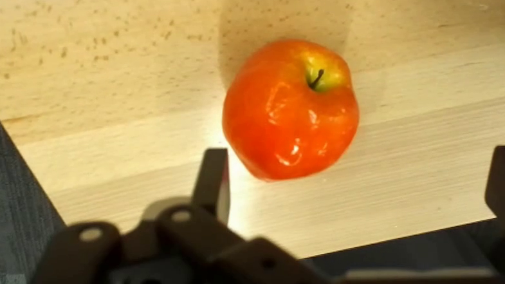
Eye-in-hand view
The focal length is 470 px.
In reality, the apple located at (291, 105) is 72 millimetres wide.
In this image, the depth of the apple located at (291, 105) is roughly 237 millimetres.
